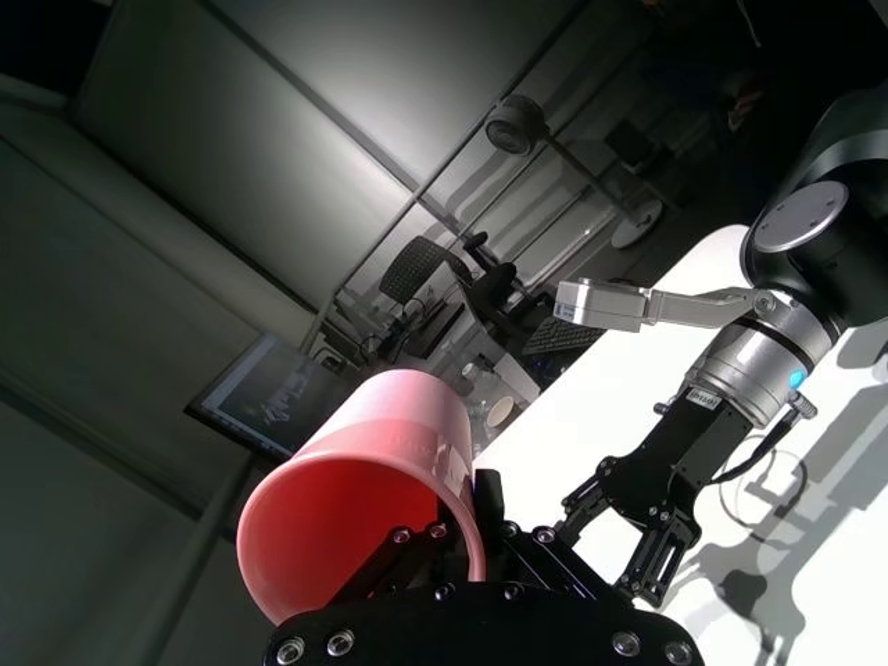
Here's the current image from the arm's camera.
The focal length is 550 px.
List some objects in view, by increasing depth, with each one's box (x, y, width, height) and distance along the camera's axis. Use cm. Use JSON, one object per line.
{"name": "paper cup", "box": [487, 397, 36, 35], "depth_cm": 109.6}
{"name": "computer monitor", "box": [185, 334, 173, 128], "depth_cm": 119.6}
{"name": "black keyboard", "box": [522, 316, 83, 39], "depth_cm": 140.4}
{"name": "black office chair", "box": [463, 232, 91, 89], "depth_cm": 307.6}

